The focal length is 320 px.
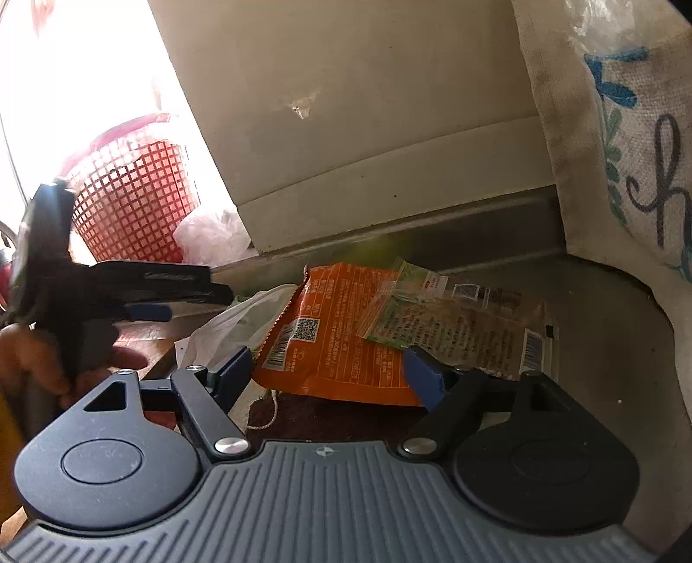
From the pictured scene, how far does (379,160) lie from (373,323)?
14.8cm

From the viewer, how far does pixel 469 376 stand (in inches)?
3.41

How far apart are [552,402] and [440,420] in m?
0.037

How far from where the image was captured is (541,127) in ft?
0.624

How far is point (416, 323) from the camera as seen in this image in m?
0.164

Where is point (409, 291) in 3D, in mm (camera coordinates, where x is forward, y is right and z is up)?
(186, 45, -5)

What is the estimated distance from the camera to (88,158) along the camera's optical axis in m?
0.265

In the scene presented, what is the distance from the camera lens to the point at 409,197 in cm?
25.9

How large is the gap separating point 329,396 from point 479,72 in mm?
242

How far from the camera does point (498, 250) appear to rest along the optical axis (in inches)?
9.42

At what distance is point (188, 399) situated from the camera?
7.2 centimetres

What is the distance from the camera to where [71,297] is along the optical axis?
144 mm

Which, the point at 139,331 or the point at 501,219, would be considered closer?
the point at 501,219

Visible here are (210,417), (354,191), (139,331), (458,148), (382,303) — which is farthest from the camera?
(139,331)

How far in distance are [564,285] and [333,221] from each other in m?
0.205

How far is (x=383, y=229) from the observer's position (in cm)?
27.0

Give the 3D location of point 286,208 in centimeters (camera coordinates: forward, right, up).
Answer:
(29.9, -4.5, 7.0)

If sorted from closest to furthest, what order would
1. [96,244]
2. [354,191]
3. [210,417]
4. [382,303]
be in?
1. [210,417]
2. [382,303]
3. [354,191]
4. [96,244]

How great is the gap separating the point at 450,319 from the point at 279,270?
7.74 inches

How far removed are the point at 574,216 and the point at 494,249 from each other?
76 millimetres

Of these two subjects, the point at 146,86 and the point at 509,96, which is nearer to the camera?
the point at 509,96

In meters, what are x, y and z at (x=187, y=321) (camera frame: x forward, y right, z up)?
(0.369, -0.183, -0.049)

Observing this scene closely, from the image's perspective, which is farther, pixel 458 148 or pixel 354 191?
pixel 354 191
